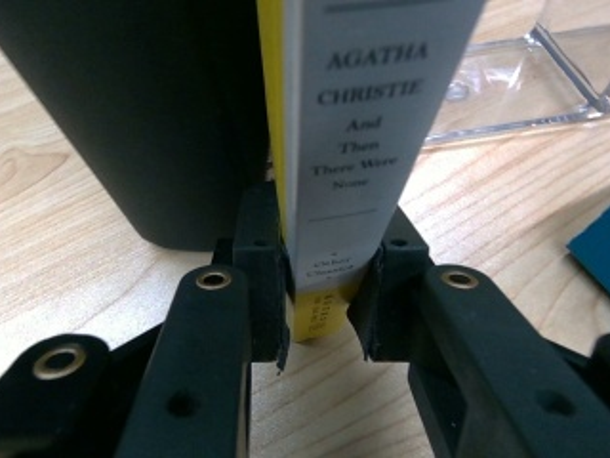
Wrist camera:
distance camera the black book near (147, 105)
Reply in plain English. Looks like 76 millimetres.
What's the z-distance of the yellow book near (359, 144) from the camera? Reply in plain English. About 47 millimetres.
Distance of the point at (252, 144) from the lens? Reply in plain English. The camera is 97 millimetres from the point at (252, 144).
whether the point at (374, 403) is farther from the viewer than the point at (67, 23)
(yes/no) Yes
Estimate the depth separation of the point at (492, 247) relative to the point at (109, 145). Reply in plain English. By about 37 millimetres.
the point at (466, 189) further than 90 millimetres from cam
(yes/no) Yes
Checking: how far is the point at (559, 300) from my camera right now? Reply in plain English. The point at (559, 300) sits about 113 millimetres away.
